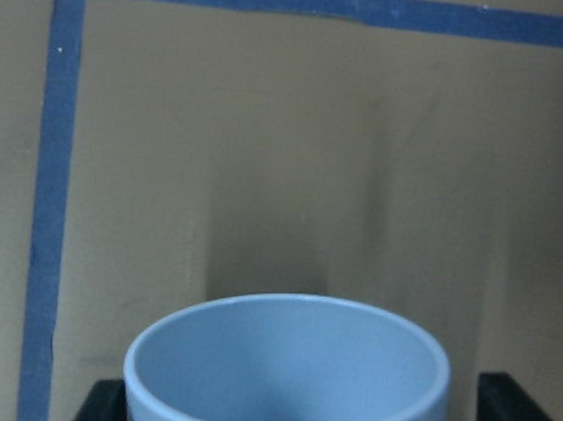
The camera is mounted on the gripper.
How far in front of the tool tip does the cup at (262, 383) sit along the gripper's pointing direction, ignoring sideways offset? 1.2 centimetres
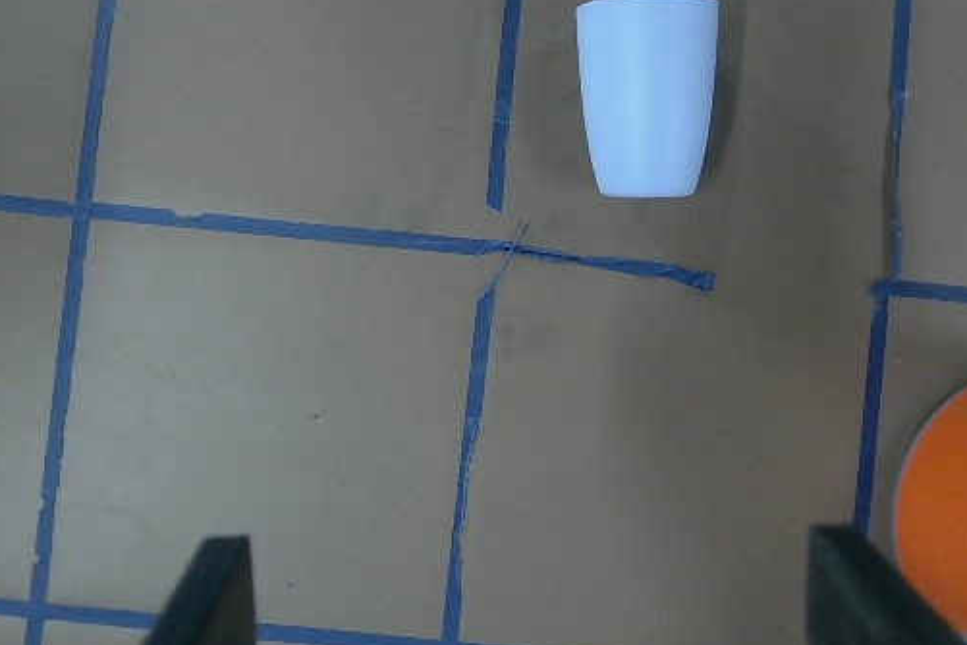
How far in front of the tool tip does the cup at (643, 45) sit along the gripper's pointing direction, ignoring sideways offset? 32.6 centimetres
